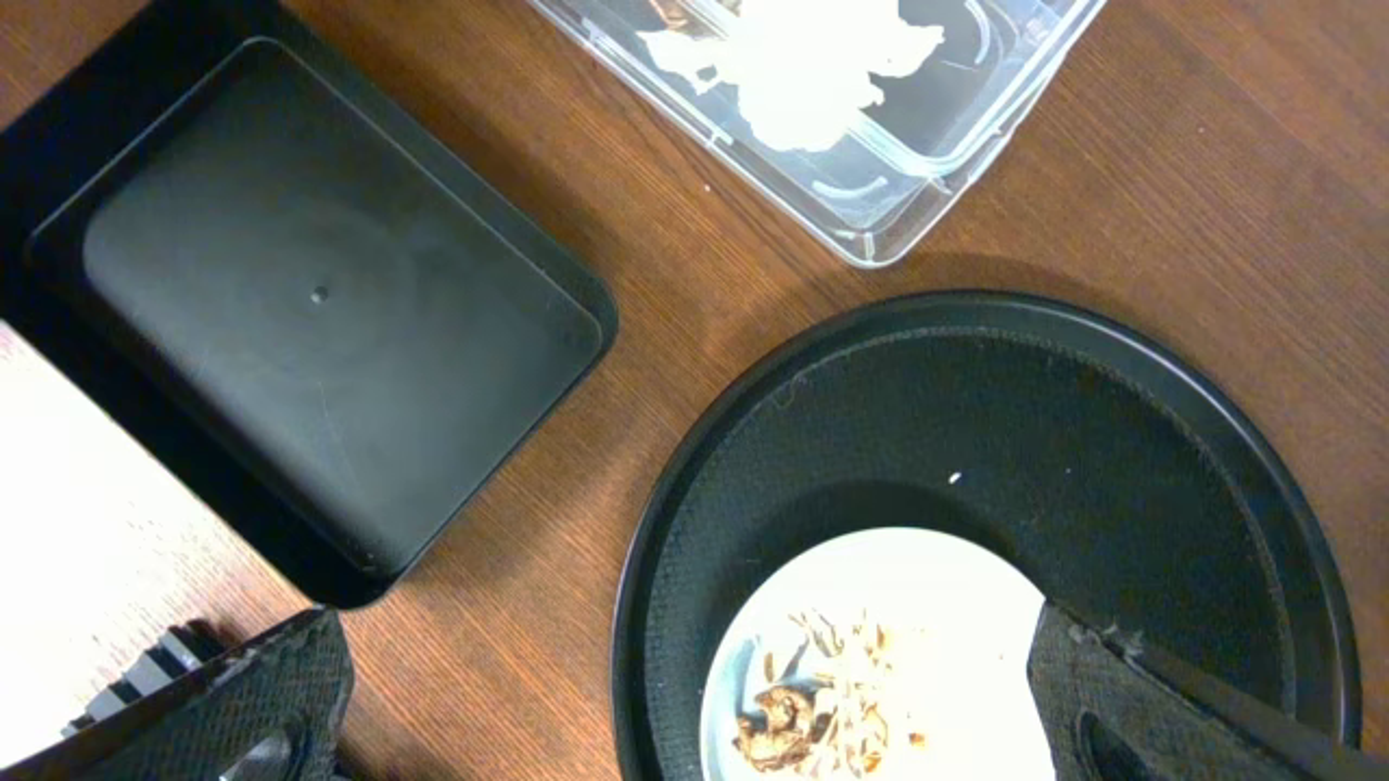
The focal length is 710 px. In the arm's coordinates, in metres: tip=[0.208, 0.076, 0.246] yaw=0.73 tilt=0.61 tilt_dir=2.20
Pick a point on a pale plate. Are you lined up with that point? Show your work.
Pale plate: pixel (914, 575)
Where the gripper would land if it went straight down: (656, 538)
Error right in the picture ≈ 0.127 m
Error up in the picture ≈ -0.017 m
Picture right, in the arm's axes = (cos(yaw), sin(yaw)) = (cos(0.73), sin(0.73)) = (0.745, 0.667)
Picture up, in the arm's axes = (-sin(yaw), cos(yaw)) = (-0.667, 0.745)
Move = error right × picture right + error up × picture up = 0.127 × (0.745, 0.667) + (-0.017) × (-0.667, 0.745) = (0.106, 0.072) m
New position = tip + move = (0.208, 0.076) + (0.106, 0.072) = (0.314, 0.148) m
Distance to move = √(0.106² + 0.072²) = 0.128 m
Lined up (within 0.02 m)? 0.128 ≥ 0.02, so no
